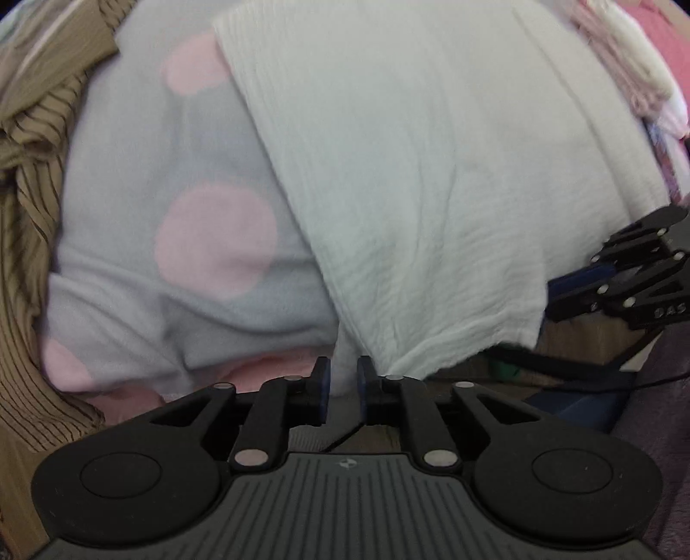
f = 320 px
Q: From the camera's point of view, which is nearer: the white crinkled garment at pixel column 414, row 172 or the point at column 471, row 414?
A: the point at column 471, row 414
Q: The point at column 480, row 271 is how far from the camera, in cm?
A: That's 18.9 cm.
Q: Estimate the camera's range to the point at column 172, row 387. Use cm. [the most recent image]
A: Estimated at 17.6 cm.
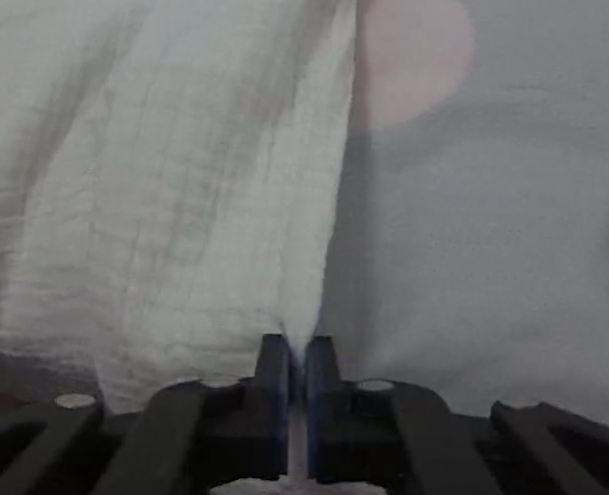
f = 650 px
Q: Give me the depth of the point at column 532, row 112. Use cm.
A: 22.1 cm from the camera.
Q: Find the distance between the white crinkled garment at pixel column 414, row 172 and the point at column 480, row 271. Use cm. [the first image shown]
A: My estimate is 7.3 cm.
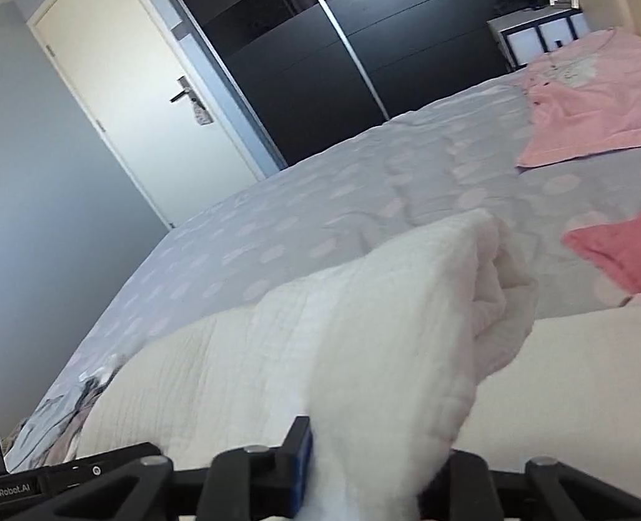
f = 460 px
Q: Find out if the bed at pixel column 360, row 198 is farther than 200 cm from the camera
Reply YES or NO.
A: NO
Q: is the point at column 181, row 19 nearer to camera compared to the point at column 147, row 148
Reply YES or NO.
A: YES
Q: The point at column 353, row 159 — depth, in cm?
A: It's 143.1 cm away.
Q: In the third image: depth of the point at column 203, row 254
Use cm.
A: Approximately 145.4 cm.
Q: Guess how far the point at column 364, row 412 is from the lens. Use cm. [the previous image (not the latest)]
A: Estimated at 10.0 cm.
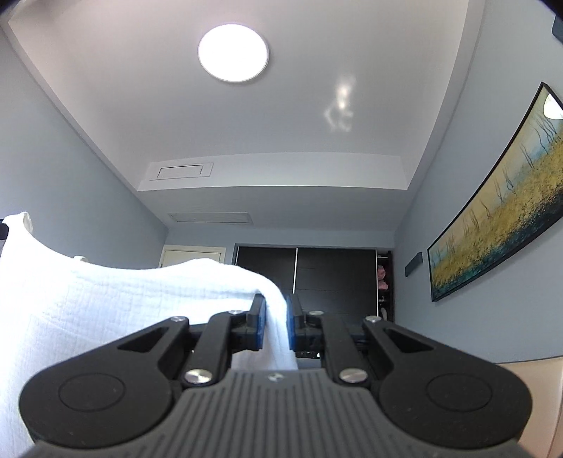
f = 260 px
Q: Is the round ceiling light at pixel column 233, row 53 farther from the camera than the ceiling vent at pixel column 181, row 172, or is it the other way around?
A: The ceiling vent.
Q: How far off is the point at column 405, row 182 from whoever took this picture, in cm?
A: It's 204.5 cm away.
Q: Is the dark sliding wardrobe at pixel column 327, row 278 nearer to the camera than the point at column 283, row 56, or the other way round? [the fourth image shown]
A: The point at column 283, row 56 is closest.
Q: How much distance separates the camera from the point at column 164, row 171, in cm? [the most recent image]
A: About 249.0 cm.
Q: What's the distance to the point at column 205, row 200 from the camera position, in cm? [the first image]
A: Close to 16.7 cm.
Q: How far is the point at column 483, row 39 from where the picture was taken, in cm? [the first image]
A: 22.7 cm or so.
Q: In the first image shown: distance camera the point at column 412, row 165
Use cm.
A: Roughly 18.4 cm.
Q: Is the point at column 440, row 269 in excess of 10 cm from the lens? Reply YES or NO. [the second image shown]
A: YES
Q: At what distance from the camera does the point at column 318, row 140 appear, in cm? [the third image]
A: Depth: 269.0 cm.
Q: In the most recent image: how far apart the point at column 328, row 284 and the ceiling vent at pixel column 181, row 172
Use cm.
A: It's about 190.8 cm.
